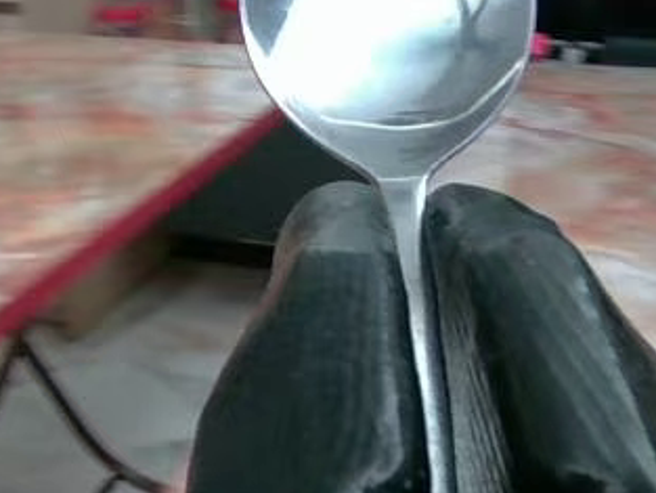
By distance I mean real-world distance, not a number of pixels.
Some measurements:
point (57, 271) → point (57, 82) length: 19in
3D dist point (650, 217) to point (141, 217): 13in
point-to-point distance point (242, 357)–point (445, 61): 2in
point (57, 271) z-depth: 18in
sensor-to-point (166, 179) distance: 23in
more distant: point (242, 357) or point (445, 61): point (445, 61)
foreground pick, point (57, 82) vs point (650, 217): point (650, 217)
